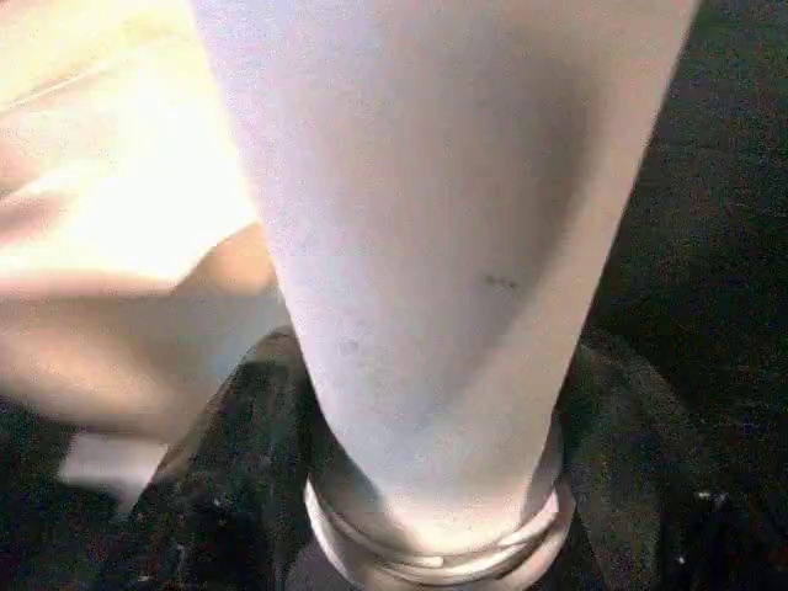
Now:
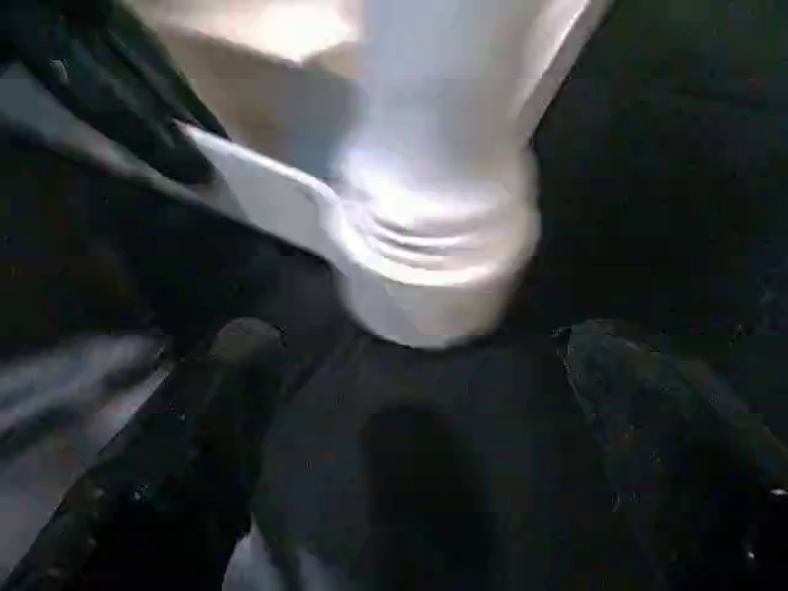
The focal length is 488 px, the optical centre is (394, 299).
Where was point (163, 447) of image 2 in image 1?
on the gripper
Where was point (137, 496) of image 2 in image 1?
on the gripper
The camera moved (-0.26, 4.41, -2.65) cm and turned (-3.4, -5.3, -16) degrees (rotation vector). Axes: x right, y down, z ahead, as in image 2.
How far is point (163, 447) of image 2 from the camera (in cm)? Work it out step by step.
In image 1: it moves with the camera, so can't triangulate
Estimated depth ≈ 6.1 cm
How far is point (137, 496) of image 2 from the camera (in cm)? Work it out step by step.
In image 1: it moves with the camera, so can't triangulate
Estimated depth ≈ 5.5 cm
